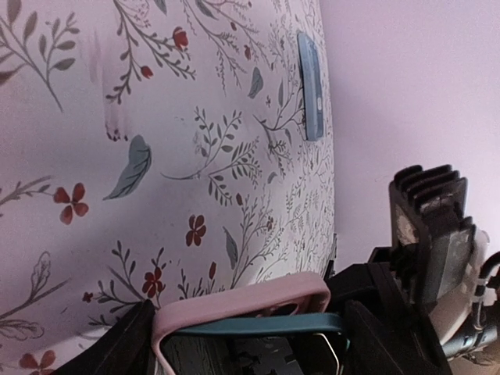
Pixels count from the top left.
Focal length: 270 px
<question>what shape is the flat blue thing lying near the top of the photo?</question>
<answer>it's a long rectangle.</answer>
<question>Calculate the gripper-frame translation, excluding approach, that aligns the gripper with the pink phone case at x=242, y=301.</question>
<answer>left by 0.2 cm, up by 1.4 cm</answer>
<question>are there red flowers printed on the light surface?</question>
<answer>yes, there are</answer>
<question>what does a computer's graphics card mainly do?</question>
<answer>it handles drawing the images and video that show up on the screen.</answer>
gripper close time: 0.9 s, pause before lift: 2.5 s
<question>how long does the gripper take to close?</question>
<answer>0.9 s</answer>
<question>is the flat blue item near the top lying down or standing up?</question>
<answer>it's lying flat on the patterned surface.</answer>
